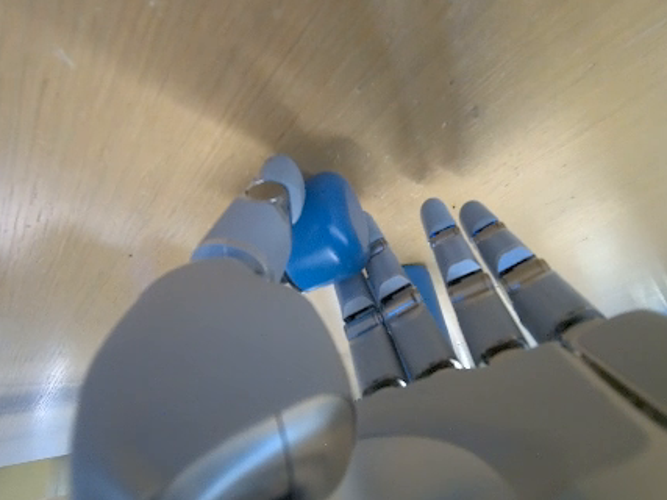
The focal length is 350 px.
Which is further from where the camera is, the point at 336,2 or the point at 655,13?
the point at 655,13

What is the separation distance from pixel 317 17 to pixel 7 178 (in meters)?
0.123

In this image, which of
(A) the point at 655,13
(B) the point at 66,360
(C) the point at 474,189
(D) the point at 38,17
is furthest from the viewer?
(B) the point at 66,360

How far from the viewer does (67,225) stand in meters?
0.161

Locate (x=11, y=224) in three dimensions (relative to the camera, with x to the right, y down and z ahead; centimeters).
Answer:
(-13.5, -0.9, 15.4)

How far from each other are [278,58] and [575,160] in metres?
0.175

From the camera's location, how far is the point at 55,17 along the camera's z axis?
0.313 ft

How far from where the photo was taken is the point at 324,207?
127mm

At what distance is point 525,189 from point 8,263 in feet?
0.921

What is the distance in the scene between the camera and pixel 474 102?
14.3 centimetres

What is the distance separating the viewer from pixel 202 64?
0.111 m

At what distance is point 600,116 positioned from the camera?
166 millimetres

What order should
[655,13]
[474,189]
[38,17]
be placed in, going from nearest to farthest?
[38,17]
[655,13]
[474,189]

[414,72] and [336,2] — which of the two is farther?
[414,72]

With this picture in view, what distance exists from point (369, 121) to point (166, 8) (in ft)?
0.240

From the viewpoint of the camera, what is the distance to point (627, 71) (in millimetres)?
145

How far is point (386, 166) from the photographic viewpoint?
0.166 meters

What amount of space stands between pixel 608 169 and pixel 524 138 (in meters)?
0.088

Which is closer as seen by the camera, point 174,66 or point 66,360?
point 174,66

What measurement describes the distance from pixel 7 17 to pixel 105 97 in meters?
0.025

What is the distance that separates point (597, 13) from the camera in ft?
0.394

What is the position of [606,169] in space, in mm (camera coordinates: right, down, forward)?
(169, -45, 210)

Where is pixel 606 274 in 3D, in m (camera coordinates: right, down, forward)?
(0.369, 0.031, 0.448)
